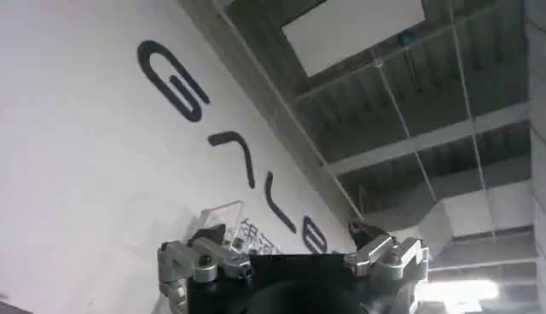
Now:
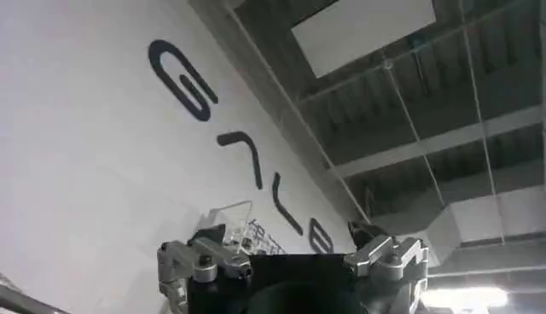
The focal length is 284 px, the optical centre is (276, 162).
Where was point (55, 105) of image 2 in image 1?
[43, 110]
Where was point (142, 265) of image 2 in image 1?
[134, 267]
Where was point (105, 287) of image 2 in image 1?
[97, 289]
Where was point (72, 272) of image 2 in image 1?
[64, 276]
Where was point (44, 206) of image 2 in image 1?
[34, 212]
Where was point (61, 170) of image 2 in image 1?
[51, 175]
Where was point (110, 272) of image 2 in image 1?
[102, 275]
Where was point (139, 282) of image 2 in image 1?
[131, 283]
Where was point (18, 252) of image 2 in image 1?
[8, 257]
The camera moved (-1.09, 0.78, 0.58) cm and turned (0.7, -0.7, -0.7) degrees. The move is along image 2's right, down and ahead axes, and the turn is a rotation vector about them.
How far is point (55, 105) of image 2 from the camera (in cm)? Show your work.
Match in image 1: (43, 110)
Lens distortion: small
Without the rotation = (43, 110) rotated by (-0.7, 0.7, 0.7) degrees = (50, 111)
Shift in y = 111 - 105 = 6 px, too small to triangulate
Estimated depth ≈ 38.1 cm
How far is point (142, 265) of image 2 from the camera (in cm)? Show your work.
Match in image 1: (134, 267)
Lens distortion: small
Without the rotation = (134, 267) rotated by (-0.7, 0.7, 0.7) degrees = (136, 269)
Shift in x = 136 - 142 = -6 px, too small to triangulate
Estimated depth ≈ 41.6 cm
